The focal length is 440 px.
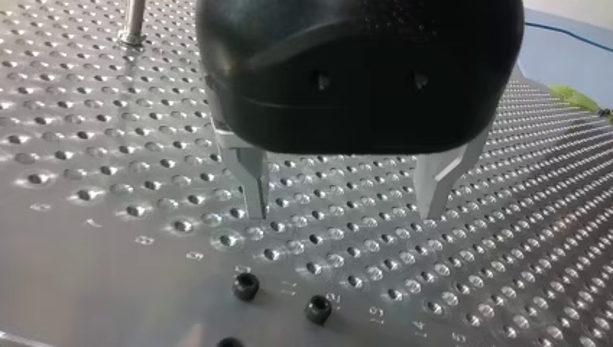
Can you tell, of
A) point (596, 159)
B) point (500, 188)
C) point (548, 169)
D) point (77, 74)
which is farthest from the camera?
point (596, 159)

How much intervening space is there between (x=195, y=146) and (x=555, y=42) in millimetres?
1061

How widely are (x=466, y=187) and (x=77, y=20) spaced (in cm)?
30.3

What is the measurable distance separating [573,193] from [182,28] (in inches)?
14.66

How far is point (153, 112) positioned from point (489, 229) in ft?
0.72

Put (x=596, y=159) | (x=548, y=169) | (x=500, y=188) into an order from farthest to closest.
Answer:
(x=596, y=159) → (x=548, y=169) → (x=500, y=188)

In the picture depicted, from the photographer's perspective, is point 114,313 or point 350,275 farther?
point 350,275

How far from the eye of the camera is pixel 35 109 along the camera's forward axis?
0.21 metres

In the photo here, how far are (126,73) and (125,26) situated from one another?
0.175 ft

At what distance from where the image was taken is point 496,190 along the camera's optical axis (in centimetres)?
34.0

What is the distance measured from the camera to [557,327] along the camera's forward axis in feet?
0.75

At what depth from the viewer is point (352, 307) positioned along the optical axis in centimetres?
18.6

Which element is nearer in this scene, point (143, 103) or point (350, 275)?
point (350, 275)

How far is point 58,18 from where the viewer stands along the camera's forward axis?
0.998 ft

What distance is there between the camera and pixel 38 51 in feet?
0.85

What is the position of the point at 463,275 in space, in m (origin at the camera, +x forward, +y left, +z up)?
(0.234, -0.081, -0.047)

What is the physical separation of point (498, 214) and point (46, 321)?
0.27 meters

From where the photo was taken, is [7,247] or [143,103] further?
[143,103]

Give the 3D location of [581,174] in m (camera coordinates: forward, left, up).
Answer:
(0.450, -0.276, 0.013)

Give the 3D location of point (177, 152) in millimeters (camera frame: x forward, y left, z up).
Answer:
(229, 70, 18)

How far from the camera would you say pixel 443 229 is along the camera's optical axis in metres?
0.27

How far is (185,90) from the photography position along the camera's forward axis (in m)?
0.29

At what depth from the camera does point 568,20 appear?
1175 mm
